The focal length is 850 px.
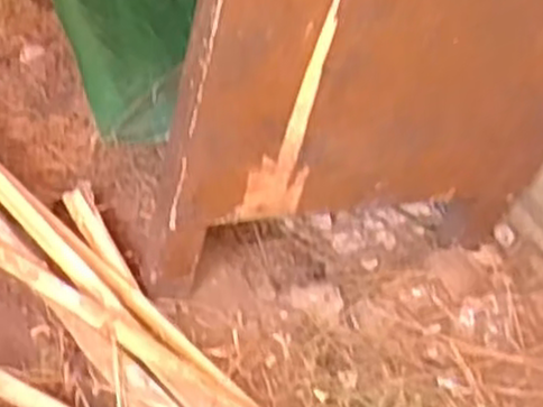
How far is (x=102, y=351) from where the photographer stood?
3.000 feet

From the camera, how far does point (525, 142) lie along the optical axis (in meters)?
1.23

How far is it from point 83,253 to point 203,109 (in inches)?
10.68

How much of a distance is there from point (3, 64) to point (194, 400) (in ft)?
2.66

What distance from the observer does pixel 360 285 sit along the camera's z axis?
1.25 metres

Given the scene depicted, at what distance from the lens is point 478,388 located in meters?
1.12

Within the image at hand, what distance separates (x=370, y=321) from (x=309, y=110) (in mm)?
326

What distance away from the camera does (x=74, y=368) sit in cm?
96.4

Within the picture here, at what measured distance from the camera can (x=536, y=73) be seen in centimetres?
112.8

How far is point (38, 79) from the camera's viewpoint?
1.43 metres

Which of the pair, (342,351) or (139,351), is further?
(342,351)

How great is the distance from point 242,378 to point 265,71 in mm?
352

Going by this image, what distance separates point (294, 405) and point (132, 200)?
41.5 centimetres

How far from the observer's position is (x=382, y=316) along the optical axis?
1.16m

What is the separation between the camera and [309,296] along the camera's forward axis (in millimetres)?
1157

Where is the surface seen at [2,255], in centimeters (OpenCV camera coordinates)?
(-31.0, 5.9, 95.0)

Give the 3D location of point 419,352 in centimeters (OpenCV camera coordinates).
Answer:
(19.3, 20.1, 116.9)

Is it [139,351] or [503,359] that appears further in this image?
[503,359]

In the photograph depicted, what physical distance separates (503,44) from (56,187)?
0.63 meters

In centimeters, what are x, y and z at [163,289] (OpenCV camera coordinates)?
(-13.7, 10.9, 105.8)
